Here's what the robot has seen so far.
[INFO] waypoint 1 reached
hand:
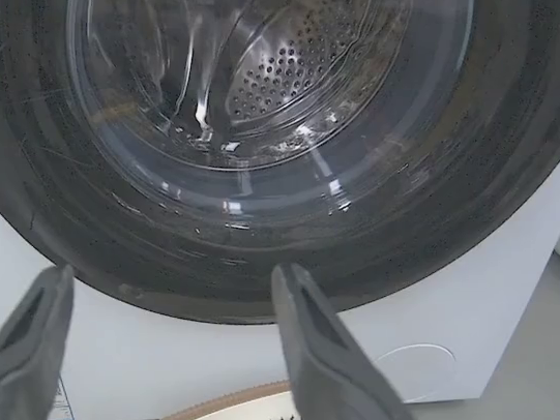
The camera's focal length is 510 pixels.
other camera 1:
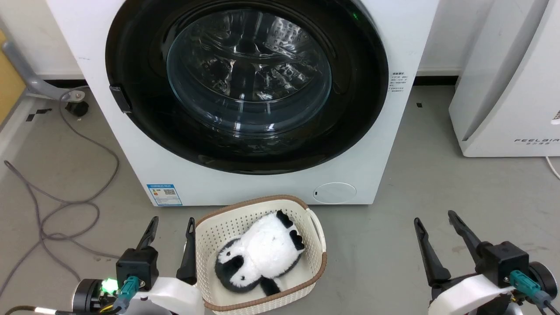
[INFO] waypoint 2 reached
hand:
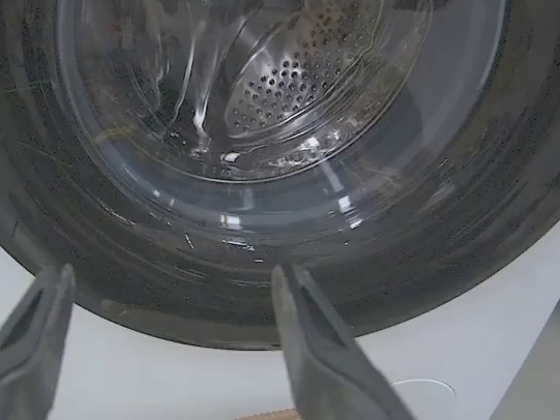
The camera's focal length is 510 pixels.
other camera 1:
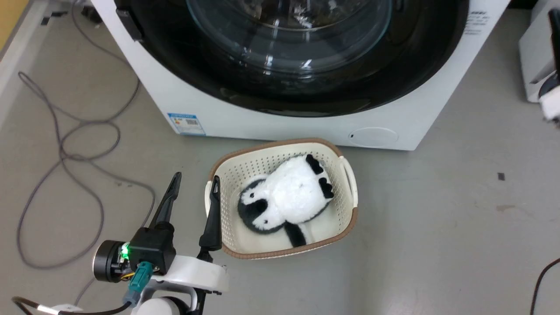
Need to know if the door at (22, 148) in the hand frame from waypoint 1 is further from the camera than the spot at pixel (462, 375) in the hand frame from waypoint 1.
Nope.
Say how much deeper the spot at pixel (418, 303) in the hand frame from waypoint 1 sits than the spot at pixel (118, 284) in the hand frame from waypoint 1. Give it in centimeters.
Approximately 12.9 cm.
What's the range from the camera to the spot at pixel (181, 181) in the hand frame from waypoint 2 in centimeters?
Approximately 43.4 cm.
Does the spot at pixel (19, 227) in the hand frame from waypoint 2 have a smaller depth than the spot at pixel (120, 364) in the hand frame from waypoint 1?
Yep.
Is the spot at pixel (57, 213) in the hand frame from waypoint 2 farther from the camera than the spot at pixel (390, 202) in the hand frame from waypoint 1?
Nope.
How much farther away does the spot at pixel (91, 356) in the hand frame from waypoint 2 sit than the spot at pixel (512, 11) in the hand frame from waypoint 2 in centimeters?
Approximately 8.8 cm.
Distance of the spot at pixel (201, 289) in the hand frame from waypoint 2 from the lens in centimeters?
Approximately 42.2 cm.
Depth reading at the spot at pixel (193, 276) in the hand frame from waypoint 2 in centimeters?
Approximately 41.9 cm.
